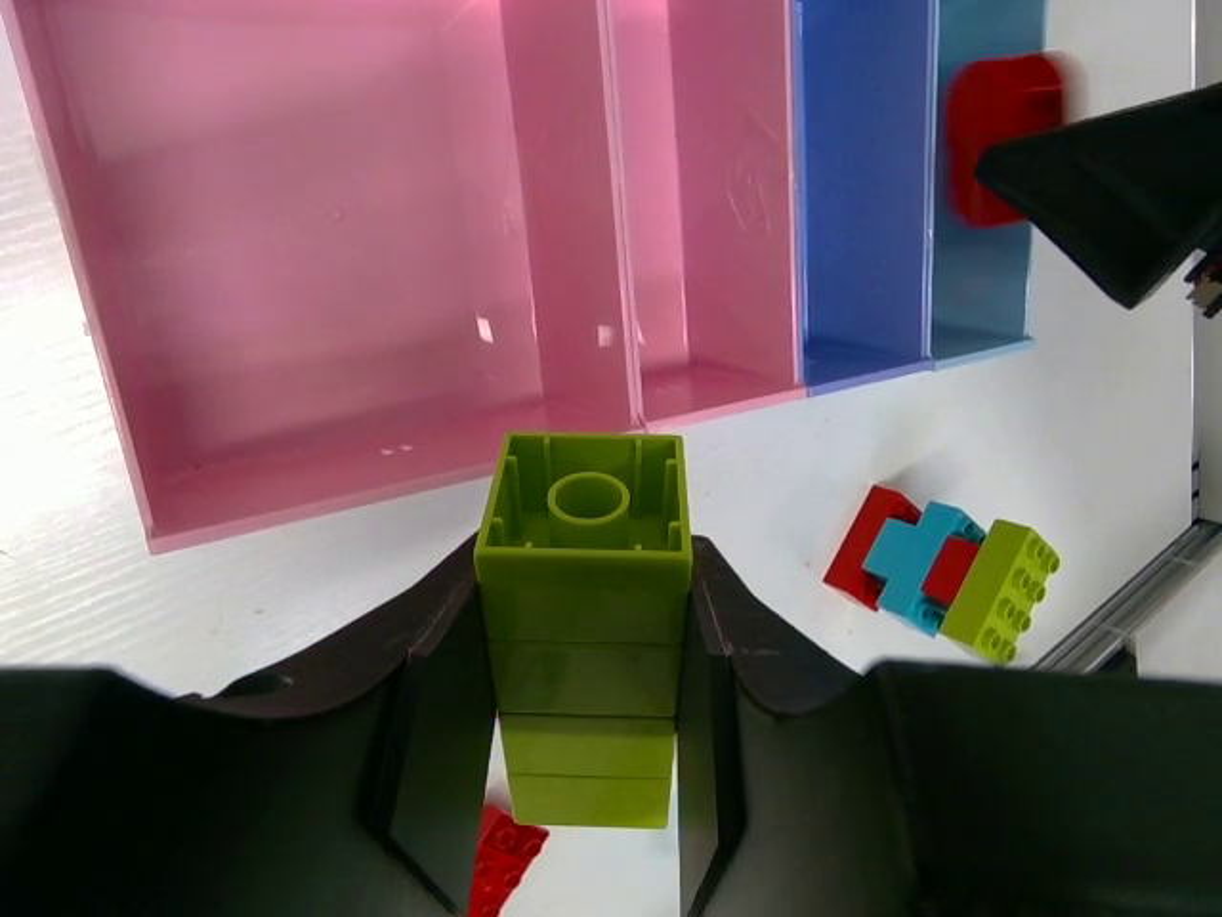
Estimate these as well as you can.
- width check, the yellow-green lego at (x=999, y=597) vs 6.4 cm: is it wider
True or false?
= false
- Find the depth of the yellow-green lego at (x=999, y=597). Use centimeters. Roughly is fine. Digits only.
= 35
